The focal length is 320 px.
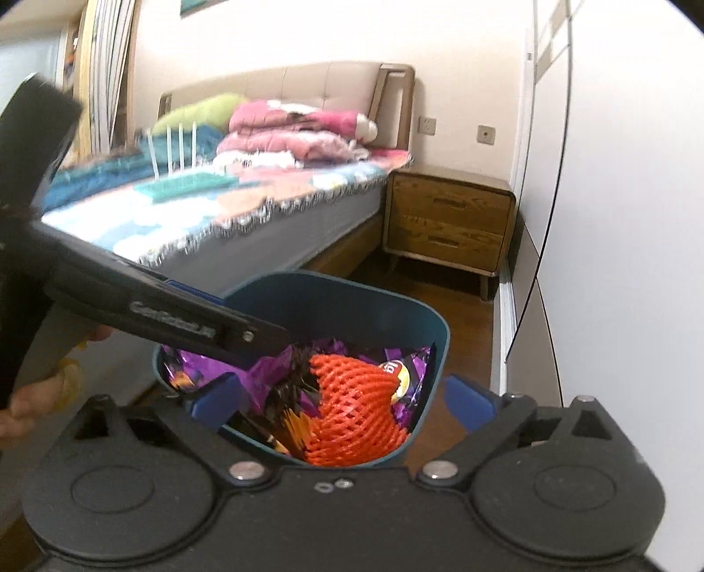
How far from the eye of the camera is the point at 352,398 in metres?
0.226

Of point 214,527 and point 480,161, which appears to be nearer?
point 214,527

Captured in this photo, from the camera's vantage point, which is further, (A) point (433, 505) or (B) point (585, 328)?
(B) point (585, 328)

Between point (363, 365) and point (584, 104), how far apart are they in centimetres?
53.7

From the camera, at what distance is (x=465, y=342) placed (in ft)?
3.129

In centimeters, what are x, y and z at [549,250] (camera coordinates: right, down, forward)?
(40.4, -9.4, 54.9)

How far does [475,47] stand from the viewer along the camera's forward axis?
3.300ft

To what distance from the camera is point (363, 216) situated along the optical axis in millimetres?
1044

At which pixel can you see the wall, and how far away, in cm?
[616,220], 26.2 cm

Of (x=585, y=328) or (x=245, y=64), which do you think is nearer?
(x=585, y=328)

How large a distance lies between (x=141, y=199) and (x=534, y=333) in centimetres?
81.5

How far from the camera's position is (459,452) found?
0.203 ft

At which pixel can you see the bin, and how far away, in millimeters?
(433,335), 301 millimeters

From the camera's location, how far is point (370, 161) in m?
1.102

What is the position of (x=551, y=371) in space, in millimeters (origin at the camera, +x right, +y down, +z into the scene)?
(297, 105, 394)

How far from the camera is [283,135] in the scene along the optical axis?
86.3 cm

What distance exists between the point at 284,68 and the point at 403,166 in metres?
0.819

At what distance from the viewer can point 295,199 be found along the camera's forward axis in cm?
63.8

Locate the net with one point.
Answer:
[352,409]

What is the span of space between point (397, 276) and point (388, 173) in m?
0.403
